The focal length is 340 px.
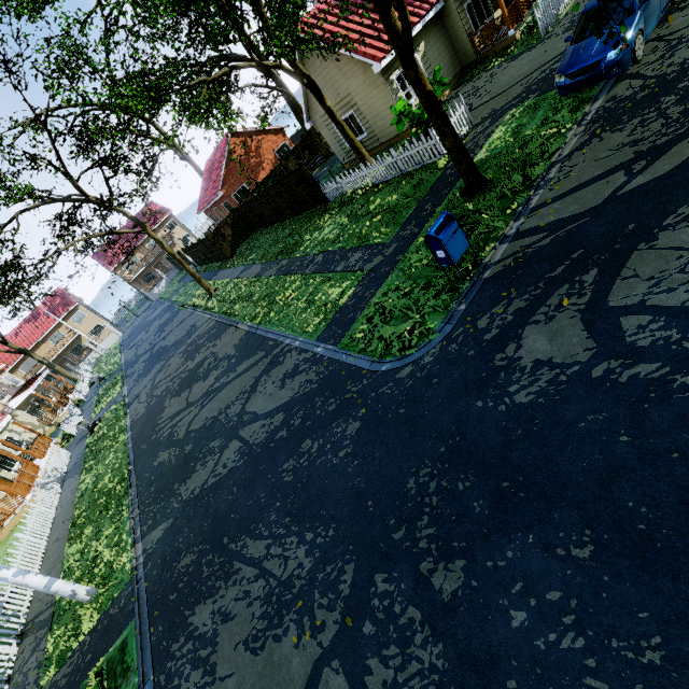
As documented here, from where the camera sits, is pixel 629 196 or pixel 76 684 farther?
pixel 76 684

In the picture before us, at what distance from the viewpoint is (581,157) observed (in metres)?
7.59

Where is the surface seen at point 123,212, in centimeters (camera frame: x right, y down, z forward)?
(-1331, -793, 2072)

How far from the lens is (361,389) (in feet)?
23.9

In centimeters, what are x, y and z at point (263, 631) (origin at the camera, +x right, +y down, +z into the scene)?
(-121, 426, 511)

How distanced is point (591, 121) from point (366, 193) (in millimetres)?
8820

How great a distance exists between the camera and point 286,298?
13656 mm

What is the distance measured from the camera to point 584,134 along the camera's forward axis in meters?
8.15

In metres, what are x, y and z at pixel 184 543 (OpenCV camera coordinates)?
(-3.59, 4.46, 7.74)

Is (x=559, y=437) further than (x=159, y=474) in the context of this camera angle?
No

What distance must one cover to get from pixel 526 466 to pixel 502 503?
1.79 feet

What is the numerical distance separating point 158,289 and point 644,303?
53906 millimetres

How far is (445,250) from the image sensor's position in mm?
7000

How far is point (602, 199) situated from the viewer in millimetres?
6379

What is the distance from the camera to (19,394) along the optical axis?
2786 centimetres

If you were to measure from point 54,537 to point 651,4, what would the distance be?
24486 millimetres

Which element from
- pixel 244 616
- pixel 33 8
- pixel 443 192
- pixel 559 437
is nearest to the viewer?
pixel 559 437

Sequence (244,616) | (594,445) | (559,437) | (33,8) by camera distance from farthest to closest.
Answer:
(33,8), (244,616), (559,437), (594,445)

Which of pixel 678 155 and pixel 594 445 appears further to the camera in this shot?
pixel 678 155

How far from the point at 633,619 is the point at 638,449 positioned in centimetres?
158

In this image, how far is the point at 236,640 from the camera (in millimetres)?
5309

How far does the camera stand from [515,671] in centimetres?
321

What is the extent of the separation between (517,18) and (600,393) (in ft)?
64.9
